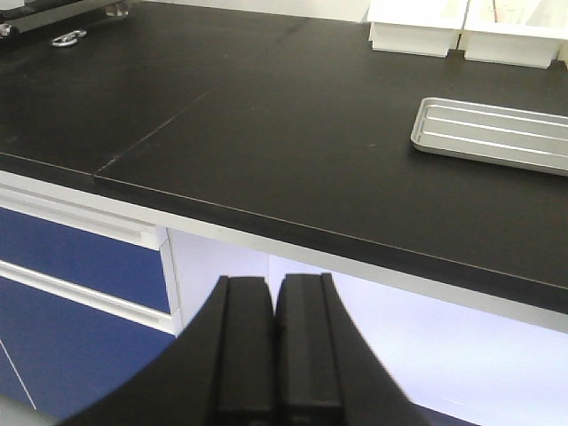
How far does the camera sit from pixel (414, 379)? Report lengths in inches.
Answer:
43.4
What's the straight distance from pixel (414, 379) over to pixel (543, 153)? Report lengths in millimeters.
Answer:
808
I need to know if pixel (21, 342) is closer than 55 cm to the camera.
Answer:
Nope.
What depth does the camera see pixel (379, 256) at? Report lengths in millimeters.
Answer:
358
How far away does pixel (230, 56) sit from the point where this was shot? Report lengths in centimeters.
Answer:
75.0
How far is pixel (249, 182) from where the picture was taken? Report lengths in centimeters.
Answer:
42.4
